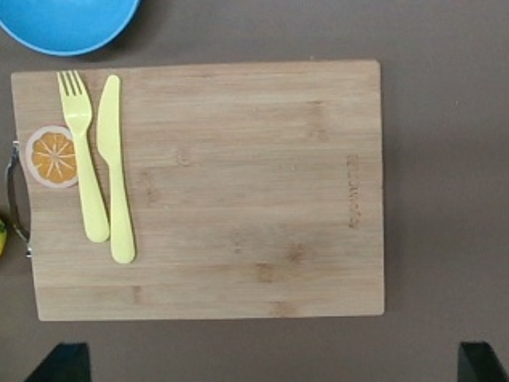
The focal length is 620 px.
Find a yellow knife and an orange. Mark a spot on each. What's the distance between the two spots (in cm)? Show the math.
Yellow knife: at (108, 125), depth: about 55.3 cm
Orange: at (50, 166), depth: about 55.9 cm
Offset across the image: about 6.5 cm
Depth offset = 55.9 - 55.3 = 0.6 cm
Total distance = sqrt(offset across the image^2 + depth offset^2) = sqrt(6.5^2 + 0.6^2) = 6.5 cm
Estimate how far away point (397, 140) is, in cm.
56.5
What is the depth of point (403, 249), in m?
0.580
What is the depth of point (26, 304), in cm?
59.5
